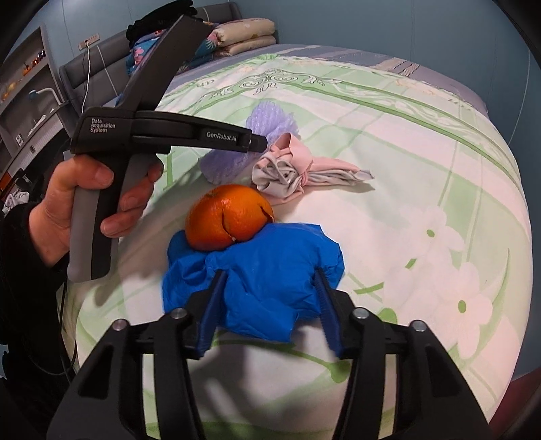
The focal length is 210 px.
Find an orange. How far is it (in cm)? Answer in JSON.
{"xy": [230, 214], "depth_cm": 13.6}
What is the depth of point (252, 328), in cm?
8.6
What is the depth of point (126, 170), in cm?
11.8
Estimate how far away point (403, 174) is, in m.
0.180
